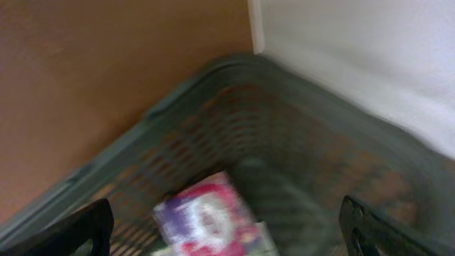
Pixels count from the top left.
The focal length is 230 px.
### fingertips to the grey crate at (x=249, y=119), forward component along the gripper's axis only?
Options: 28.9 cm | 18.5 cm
28.9 cm

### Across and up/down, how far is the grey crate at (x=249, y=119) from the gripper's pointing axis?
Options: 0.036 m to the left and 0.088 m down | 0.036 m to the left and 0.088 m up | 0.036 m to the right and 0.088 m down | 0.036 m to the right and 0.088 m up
0.036 m to the right and 0.088 m down

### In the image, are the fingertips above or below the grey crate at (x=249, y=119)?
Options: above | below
below

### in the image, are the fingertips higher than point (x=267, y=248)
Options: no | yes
yes

